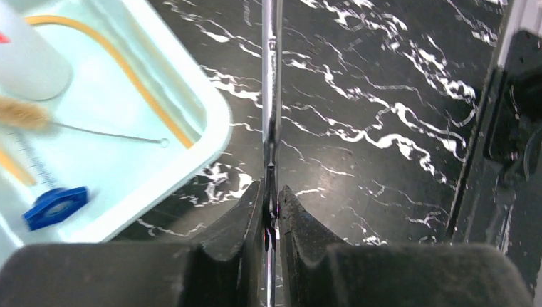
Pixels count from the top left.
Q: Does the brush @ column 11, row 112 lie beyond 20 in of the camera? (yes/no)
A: no
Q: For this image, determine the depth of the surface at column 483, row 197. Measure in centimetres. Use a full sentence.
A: In this image, the depth of the surface at column 483, row 197 is roughly 37.4 cm.
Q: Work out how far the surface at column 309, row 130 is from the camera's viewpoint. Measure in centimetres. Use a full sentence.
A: The camera is separated from the surface at column 309, row 130 by 35.8 cm.
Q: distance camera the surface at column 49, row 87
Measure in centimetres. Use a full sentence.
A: Measured from the camera, the surface at column 49, row 87 is 30.6 cm away.
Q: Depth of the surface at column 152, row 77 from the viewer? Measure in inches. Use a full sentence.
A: From the viewpoint of this photo, the surface at column 152, row 77 is 12.2 in away.
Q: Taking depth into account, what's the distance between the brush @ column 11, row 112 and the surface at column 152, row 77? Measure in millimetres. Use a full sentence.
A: Measured point to point, the brush @ column 11, row 112 and the surface at column 152, row 77 are 131 mm apart.
